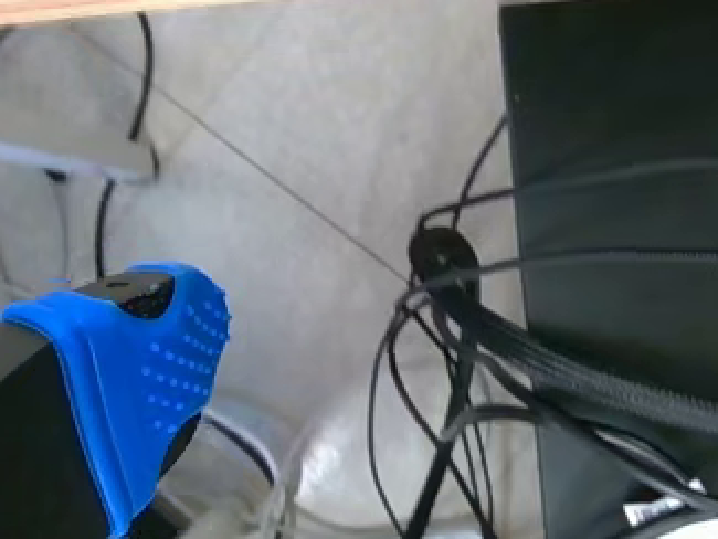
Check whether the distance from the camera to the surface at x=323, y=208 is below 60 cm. No
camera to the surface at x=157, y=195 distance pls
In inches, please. 35.8 in
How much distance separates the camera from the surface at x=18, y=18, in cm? 15.3 cm
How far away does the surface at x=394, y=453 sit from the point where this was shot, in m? 0.881 m
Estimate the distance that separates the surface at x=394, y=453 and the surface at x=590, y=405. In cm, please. 54.4 cm
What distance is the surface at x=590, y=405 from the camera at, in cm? 35.6 cm
